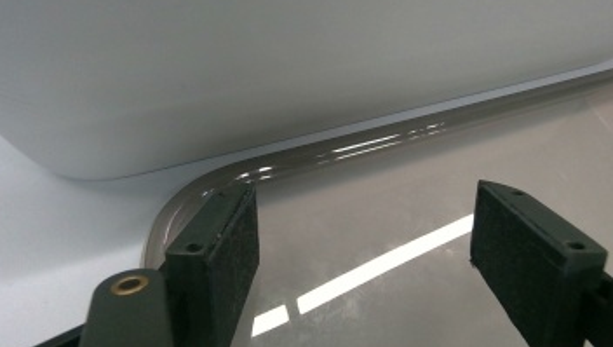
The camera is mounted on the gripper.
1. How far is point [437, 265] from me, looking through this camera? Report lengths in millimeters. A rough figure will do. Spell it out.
one hundred twenty-three millimetres
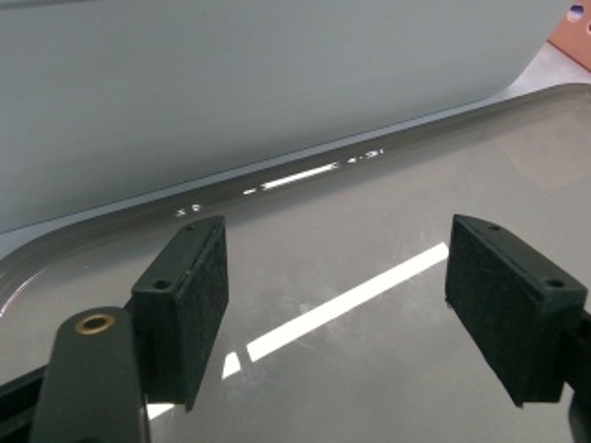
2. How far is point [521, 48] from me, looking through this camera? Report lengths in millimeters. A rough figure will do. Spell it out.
one hundred eighty millimetres
